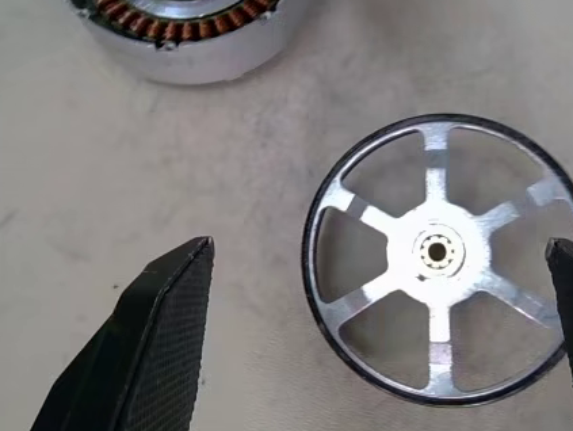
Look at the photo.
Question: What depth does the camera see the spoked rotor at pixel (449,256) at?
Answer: About 15.8 cm

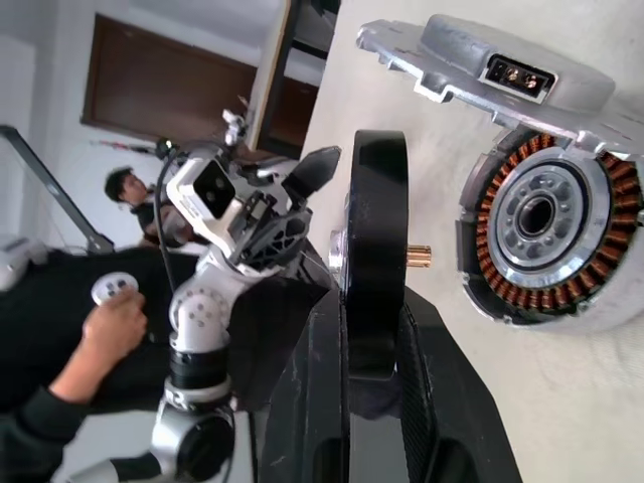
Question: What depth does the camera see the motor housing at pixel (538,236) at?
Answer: About 17.9 cm

